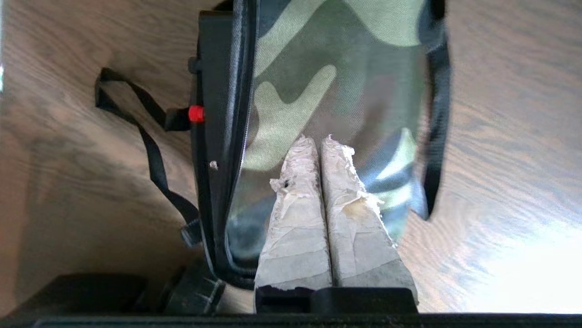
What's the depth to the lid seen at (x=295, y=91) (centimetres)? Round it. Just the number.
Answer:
23
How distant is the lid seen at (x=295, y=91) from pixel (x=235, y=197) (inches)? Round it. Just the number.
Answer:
4
